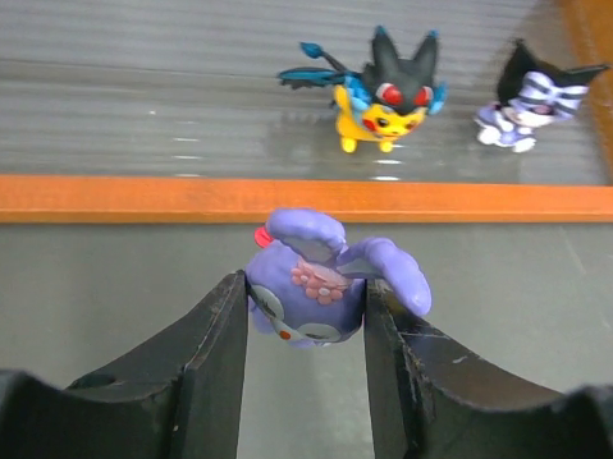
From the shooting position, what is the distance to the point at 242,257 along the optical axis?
0.243 meters

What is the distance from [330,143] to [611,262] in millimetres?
179

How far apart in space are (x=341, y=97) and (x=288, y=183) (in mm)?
48

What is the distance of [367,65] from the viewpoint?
0.717ft

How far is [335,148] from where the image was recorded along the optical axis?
0.269 meters

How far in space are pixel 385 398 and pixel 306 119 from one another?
19.8 cm

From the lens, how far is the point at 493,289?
0.879ft

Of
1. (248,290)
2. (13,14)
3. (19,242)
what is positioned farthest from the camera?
(13,14)

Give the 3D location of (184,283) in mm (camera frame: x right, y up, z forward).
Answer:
(-57, -25, 232)

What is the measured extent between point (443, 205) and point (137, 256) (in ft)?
0.493

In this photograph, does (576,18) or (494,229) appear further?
(576,18)

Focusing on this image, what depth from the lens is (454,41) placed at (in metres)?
0.322

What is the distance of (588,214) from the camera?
0.269 meters

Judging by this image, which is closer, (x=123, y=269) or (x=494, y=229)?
(x=123, y=269)

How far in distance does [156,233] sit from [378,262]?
15.8 centimetres

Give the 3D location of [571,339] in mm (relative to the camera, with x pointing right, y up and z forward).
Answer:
(142, -59, 269)

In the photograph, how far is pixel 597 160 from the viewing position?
0.308 metres

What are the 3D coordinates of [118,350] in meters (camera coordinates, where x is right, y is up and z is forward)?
(-0.082, -0.053, 0.216)

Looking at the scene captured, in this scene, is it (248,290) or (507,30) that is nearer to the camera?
(248,290)

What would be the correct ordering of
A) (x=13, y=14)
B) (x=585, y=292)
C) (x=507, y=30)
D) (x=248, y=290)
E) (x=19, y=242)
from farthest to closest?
(x=507, y=30), (x=585, y=292), (x=13, y=14), (x=19, y=242), (x=248, y=290)

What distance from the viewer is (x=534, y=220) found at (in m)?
0.268

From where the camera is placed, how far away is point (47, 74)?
245 millimetres

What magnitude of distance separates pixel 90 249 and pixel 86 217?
19mm
